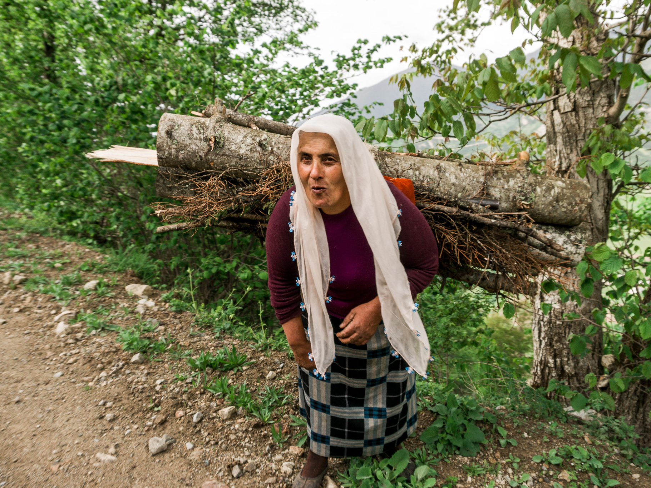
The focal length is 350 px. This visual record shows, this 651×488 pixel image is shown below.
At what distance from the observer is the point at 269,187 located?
7.57ft

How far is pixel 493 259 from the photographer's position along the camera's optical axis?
2226mm

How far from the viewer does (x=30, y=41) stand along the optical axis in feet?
15.2

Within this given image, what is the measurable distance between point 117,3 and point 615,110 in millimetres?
5156

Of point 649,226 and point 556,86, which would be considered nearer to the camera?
point 556,86

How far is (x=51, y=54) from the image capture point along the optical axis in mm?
4948

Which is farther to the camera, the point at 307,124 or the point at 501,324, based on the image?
the point at 501,324

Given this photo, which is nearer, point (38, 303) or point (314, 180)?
point (314, 180)

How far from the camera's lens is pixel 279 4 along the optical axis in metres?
7.55

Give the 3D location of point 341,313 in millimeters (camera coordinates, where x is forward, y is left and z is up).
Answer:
(1858, -90, -371)

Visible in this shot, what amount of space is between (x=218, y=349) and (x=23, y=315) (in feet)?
6.84

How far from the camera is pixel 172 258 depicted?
4.90m

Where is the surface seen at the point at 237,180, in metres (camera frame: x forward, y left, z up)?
(2.55, 0.64, 0.46)

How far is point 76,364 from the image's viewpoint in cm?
293

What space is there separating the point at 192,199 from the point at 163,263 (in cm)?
282

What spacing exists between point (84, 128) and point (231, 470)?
4156mm

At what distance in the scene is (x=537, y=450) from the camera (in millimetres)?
2346

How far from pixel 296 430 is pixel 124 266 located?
3.35 meters

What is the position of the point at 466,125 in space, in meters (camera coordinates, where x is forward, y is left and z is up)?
(2.58, -1.06, 0.89)

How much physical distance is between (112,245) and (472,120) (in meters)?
5.67

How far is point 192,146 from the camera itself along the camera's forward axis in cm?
250

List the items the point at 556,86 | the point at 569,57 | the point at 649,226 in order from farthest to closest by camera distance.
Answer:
the point at 649,226 > the point at 556,86 > the point at 569,57

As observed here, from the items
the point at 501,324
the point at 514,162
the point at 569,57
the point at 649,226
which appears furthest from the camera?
the point at 501,324
